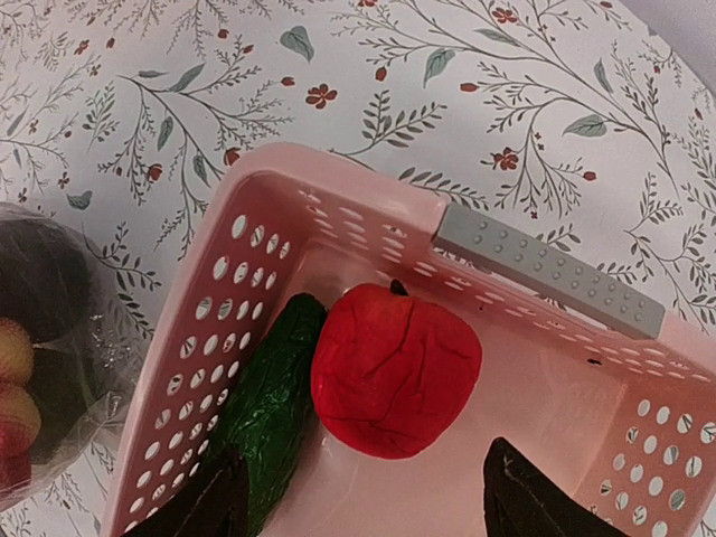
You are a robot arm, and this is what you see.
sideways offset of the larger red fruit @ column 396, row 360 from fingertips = 1.0 cm right
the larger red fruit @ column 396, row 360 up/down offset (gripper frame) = 1.1 cm up
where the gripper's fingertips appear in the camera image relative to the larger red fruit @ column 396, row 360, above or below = below
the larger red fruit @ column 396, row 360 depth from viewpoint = 11.6 cm
